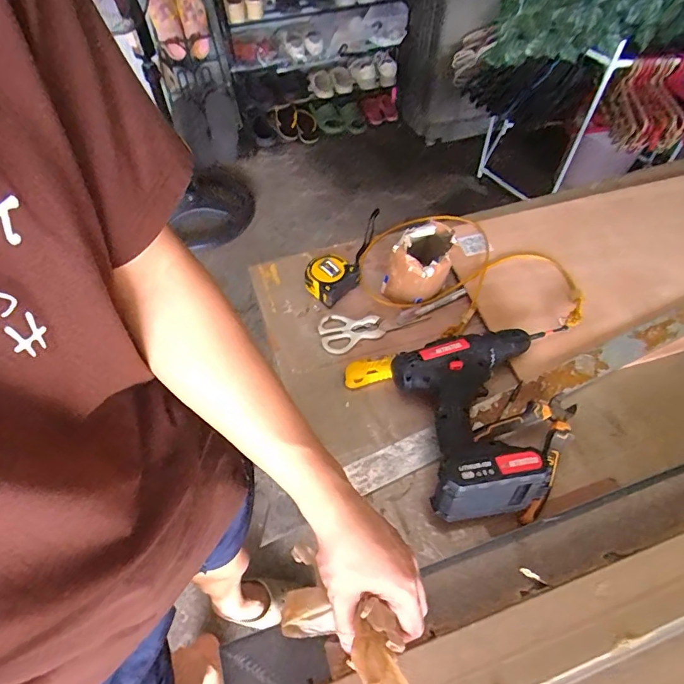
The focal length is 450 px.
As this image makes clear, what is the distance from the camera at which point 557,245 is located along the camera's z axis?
0.688m

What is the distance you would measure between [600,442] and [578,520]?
0.388 ft

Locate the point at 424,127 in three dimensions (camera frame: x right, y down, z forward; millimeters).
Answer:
(425, -1098, 2309)

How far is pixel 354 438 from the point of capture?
0.535 m

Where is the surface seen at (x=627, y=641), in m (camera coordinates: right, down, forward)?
(0.242, 0.254, 0.382)

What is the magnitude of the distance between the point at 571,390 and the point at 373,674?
387 mm

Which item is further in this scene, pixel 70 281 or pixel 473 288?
pixel 473 288

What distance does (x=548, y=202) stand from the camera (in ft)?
2.552

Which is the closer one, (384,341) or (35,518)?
(35,518)

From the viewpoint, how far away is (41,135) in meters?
0.206

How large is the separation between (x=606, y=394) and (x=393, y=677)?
40.4cm

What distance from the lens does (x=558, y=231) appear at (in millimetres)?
711

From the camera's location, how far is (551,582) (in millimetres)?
413

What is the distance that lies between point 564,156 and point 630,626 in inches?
79.58

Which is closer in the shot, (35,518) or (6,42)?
(6,42)

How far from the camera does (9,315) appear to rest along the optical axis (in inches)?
8.80

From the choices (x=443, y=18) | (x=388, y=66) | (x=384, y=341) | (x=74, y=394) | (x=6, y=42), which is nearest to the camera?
(x=6, y=42)

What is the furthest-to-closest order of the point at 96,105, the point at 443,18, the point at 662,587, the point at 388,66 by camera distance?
the point at 388,66, the point at 443,18, the point at 662,587, the point at 96,105

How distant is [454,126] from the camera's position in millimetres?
2167

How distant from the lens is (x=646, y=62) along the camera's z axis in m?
1.321

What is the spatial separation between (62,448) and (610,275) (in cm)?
70.0

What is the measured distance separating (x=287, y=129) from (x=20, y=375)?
6.949ft

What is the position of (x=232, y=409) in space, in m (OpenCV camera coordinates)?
(-0.087, 0.053, 0.357)
